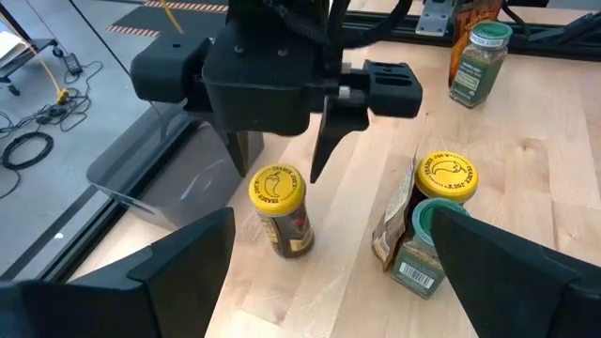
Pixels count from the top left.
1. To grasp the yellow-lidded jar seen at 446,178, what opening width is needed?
4.9 cm, roughly.
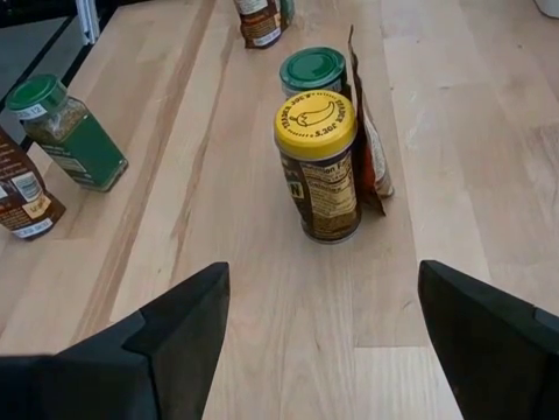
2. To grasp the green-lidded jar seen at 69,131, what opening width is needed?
5.2 cm, roughly.
